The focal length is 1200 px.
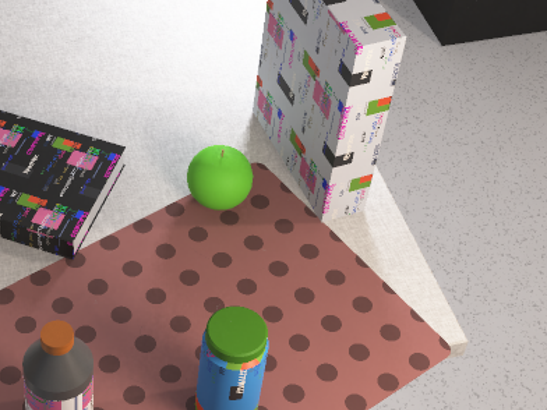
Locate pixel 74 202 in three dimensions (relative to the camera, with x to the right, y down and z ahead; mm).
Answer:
(-225, -2, 1354)

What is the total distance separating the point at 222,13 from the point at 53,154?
14.88 inches

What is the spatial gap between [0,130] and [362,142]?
1.411ft

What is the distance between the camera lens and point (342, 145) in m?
1.325

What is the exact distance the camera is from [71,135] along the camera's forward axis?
1423mm

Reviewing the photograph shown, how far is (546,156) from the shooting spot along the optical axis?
2650 mm

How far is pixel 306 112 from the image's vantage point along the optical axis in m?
1.375

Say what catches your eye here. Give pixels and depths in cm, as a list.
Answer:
- jar [230,368]: 112.6 cm
- box [325,73]: 130.1 cm
- bottle [59,388]: 110.2 cm
- book [7,176]: 136.9 cm

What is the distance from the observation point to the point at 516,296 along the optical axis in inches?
93.61

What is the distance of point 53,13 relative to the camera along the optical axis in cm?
161.9

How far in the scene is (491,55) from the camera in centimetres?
286.3

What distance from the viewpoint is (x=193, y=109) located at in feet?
4.993

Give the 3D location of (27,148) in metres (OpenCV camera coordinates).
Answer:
(-0.289, -0.066, 1.402)

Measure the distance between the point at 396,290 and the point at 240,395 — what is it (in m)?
0.277
